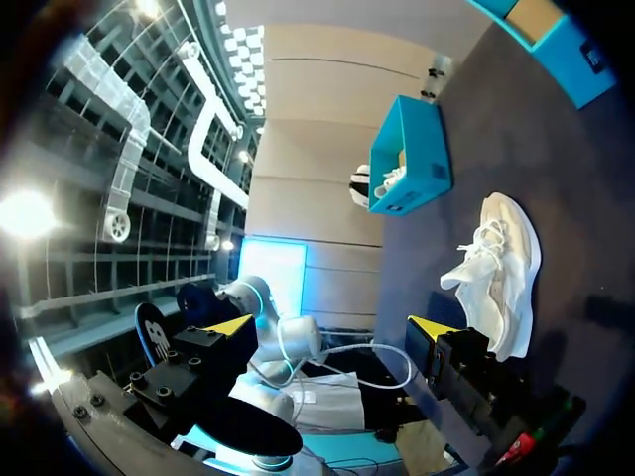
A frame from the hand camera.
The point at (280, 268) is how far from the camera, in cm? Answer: Somewhere near 192.5 centimeters.
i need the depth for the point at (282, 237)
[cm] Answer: I'd say 212.2 centimeters.
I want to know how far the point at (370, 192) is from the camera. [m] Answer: 0.827 meters or so.
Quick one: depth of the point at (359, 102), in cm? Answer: 197.9 centimeters, roughly.
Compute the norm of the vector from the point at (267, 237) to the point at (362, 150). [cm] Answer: About 143.9 centimeters.
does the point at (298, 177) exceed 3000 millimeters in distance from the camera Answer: no
